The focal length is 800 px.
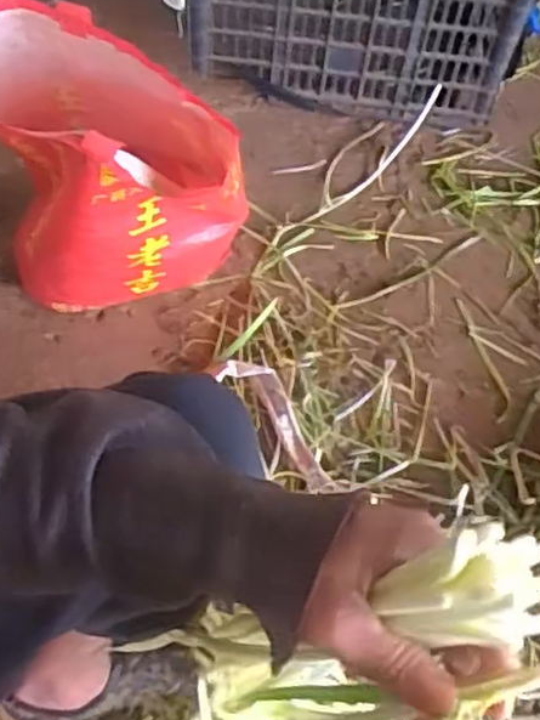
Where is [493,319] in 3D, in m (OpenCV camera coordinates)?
(0.305, -0.056, 1.102)

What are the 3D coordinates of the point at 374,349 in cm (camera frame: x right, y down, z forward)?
(13.6, -1.5, 105.3)

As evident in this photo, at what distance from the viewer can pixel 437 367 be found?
104.6 cm

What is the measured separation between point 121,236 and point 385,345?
382 mm

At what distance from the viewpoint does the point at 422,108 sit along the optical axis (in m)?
1.27

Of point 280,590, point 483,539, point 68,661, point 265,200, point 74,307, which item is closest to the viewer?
point 483,539

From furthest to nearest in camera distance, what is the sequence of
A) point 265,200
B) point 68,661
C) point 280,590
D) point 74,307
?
point 265,200 → point 74,307 → point 68,661 → point 280,590

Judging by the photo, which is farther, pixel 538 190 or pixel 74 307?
pixel 538 190

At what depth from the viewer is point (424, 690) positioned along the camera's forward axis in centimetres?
32.6

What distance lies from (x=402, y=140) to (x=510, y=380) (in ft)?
1.46

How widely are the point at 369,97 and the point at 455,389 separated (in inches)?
20.73

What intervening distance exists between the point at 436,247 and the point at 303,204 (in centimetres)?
20.4

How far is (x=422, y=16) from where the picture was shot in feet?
3.73

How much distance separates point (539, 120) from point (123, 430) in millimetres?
1136

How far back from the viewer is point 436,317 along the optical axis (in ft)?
3.59

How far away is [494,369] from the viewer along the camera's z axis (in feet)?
3.45

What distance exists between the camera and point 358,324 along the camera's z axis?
1.07 meters

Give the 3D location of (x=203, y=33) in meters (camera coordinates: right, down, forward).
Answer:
(-0.103, -0.503, 1.190)

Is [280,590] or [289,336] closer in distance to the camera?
[280,590]

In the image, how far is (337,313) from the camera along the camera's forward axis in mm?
1075

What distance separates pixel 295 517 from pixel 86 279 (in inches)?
26.05

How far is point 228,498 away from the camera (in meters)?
0.35
